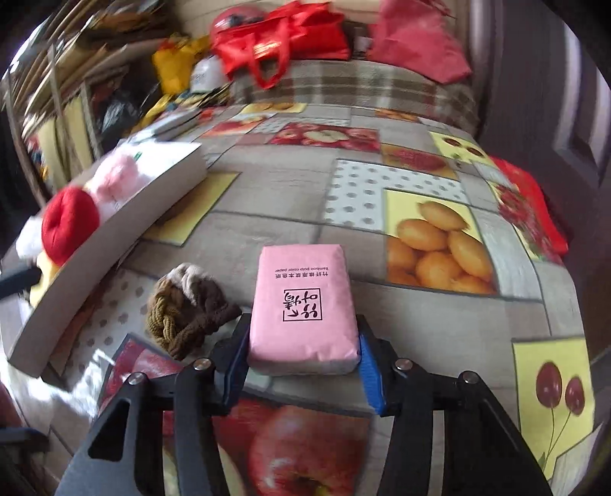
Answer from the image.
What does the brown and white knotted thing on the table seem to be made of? Rope or thick yarn
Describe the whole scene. A black gripper is around a pink packet on a table covered with a patchwork cloth printed with fruit and other food. A brown and white knotted item lies beside it, and a white box holding soft, colourful items is on the left. Red and pink bags sit at the far end, with a cluttered rack on the left and a dark door on the right.
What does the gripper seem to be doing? Picking up or placing a pink packet
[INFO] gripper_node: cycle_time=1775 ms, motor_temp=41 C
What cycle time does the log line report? 1775 ms
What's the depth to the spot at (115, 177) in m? around 0.169 m
